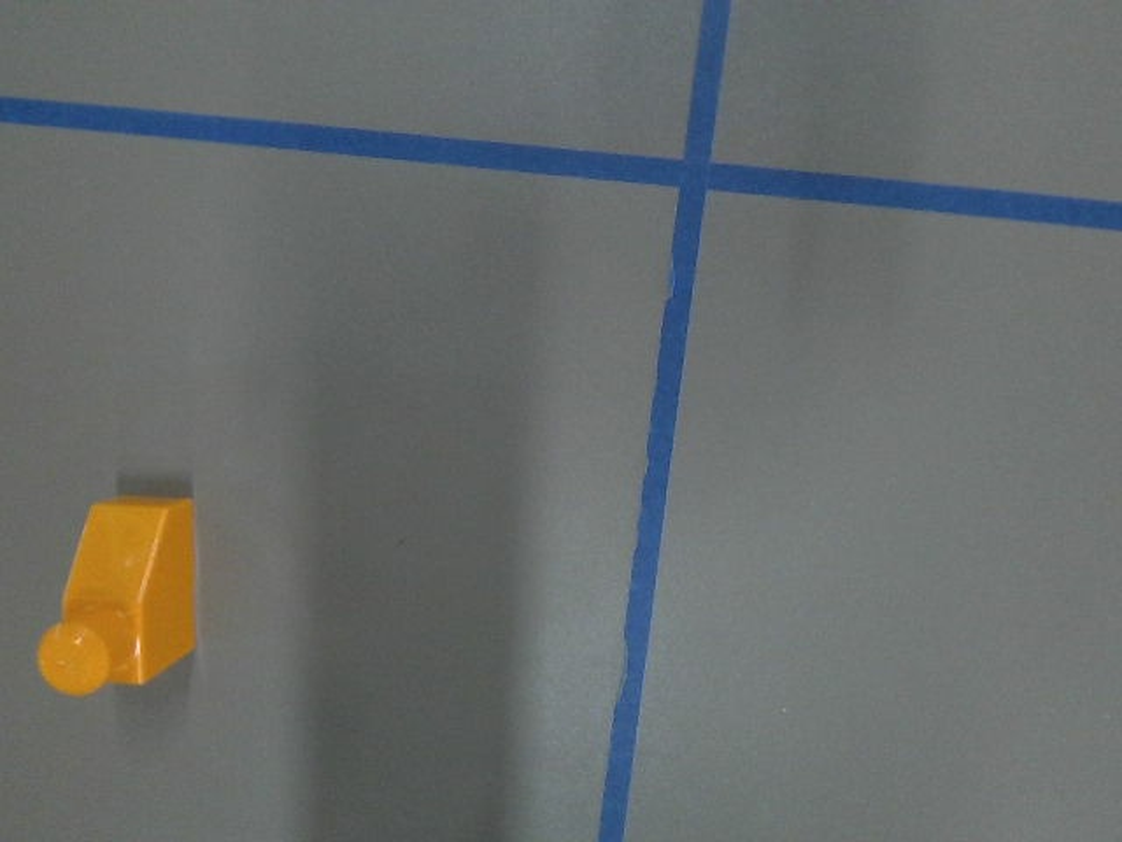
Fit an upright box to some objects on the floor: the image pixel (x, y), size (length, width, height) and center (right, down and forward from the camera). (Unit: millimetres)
1. orange plastic block: [128, 607], [62, 33, 54], [-164, 63, 304] mm

